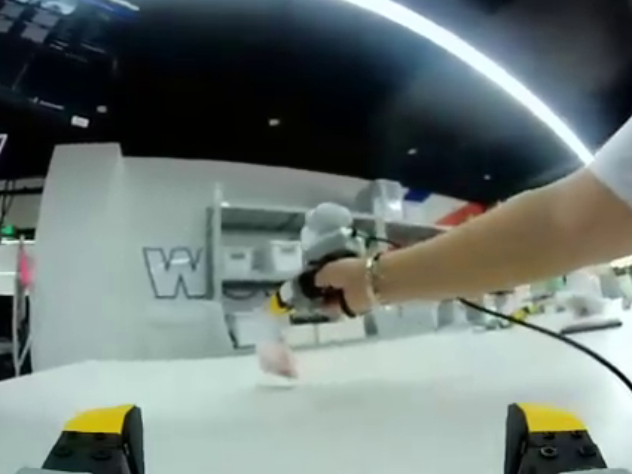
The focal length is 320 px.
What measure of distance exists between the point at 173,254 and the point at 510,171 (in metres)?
4.48

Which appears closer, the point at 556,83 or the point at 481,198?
the point at 556,83

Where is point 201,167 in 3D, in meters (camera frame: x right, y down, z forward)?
(-1.174, -0.739, 3.063)

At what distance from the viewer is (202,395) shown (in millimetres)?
414

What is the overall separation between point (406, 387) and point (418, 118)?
3096mm

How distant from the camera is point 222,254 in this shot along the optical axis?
251.0 centimetres

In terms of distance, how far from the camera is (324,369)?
0.66m

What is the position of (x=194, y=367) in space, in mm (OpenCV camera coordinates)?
(-349, 362, 791)

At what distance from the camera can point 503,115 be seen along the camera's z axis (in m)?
2.89

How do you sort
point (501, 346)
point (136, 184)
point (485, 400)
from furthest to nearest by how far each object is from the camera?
point (136, 184), point (501, 346), point (485, 400)

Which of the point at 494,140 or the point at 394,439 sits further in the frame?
the point at 494,140

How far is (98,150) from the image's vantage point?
2486mm

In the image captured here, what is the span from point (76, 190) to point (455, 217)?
4.88m

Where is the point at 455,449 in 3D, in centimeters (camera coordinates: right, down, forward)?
(9.5, 14.0, 16.1)

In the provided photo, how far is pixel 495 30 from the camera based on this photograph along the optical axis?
6.274 ft

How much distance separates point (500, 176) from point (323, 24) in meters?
3.44

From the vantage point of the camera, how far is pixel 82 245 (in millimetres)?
2210

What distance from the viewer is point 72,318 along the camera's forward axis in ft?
6.49

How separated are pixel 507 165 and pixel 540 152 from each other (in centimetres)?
55.8

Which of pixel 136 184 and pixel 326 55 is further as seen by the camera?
pixel 136 184

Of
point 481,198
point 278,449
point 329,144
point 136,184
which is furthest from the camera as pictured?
point 481,198

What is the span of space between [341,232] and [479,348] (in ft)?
1.68

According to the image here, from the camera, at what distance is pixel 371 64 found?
2.33 m
